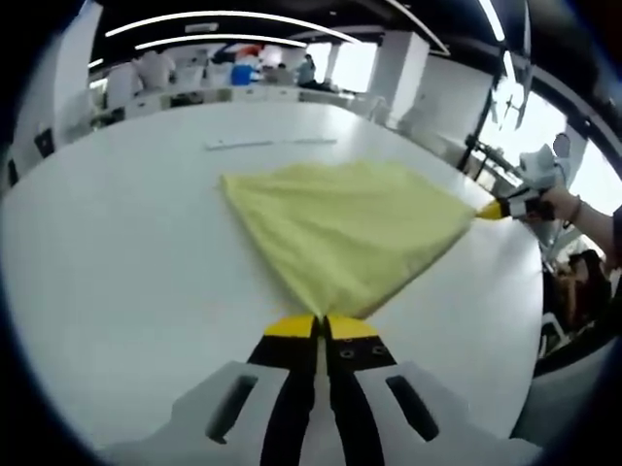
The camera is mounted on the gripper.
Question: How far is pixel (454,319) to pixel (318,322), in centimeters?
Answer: 13.7

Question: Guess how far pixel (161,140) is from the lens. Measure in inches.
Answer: 12.9

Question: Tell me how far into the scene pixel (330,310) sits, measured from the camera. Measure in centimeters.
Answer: 13.1

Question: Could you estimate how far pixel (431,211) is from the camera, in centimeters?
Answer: 27.2

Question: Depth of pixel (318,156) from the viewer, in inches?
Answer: 14.1

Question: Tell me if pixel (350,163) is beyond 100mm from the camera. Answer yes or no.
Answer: yes

